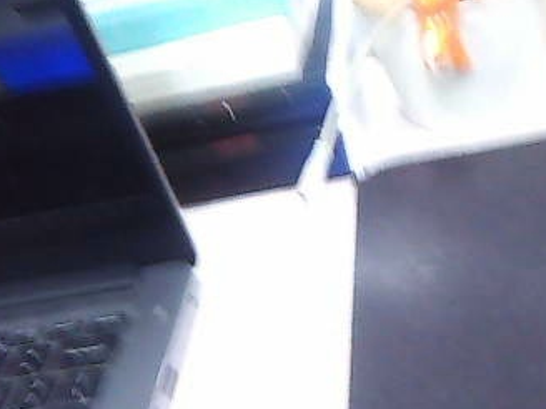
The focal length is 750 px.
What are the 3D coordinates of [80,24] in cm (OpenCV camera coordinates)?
(-6.7, -6.4, 27.7)

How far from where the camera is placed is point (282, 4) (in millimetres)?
387

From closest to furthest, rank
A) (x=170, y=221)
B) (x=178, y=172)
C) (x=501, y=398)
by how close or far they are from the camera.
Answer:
(x=501, y=398), (x=170, y=221), (x=178, y=172)

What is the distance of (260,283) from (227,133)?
0.303ft

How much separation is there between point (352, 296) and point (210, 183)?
0.12 meters

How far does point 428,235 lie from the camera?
324 millimetres

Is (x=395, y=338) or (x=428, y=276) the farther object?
(x=428, y=276)

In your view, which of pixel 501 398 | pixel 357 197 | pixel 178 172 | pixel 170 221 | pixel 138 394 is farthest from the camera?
pixel 178 172

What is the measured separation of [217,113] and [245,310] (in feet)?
0.38

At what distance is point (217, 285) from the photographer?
344 millimetres

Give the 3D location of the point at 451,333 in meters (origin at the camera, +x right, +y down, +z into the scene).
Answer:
(0.066, 0.048, 0.275)

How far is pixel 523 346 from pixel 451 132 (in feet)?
0.51

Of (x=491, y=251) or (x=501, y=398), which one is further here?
(x=491, y=251)

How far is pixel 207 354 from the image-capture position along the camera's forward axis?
0.31 meters

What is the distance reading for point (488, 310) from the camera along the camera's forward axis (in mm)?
278

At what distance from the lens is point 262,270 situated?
344 millimetres

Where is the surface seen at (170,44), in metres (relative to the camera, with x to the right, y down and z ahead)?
(-0.053, -0.083, 0.402)

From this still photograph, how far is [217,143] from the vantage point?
393 millimetres

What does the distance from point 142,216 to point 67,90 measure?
62mm

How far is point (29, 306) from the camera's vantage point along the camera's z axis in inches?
13.64

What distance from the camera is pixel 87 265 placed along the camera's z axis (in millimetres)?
348

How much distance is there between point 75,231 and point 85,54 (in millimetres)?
87

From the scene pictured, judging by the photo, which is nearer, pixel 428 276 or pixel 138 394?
pixel 138 394
